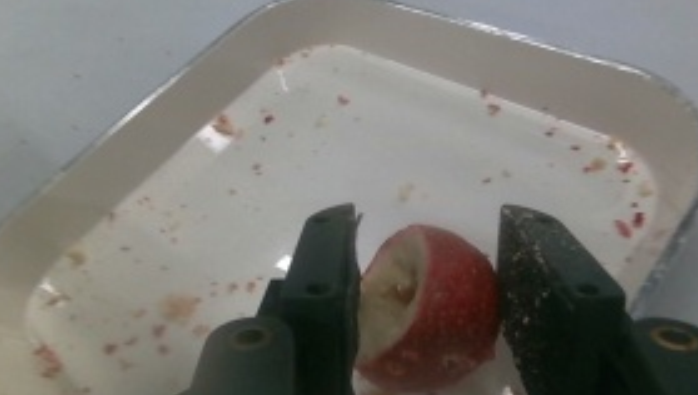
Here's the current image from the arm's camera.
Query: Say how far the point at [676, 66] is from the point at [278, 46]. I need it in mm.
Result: approximately 126 millimeters
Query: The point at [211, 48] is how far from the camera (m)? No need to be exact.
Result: approximately 0.18 meters
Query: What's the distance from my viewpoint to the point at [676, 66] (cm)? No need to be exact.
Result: approximately 15 centimeters
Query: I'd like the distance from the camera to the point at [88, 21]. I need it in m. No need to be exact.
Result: approximately 0.27 meters
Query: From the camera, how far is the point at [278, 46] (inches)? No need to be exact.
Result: approximately 8 inches
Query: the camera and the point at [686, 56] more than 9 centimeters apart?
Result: yes
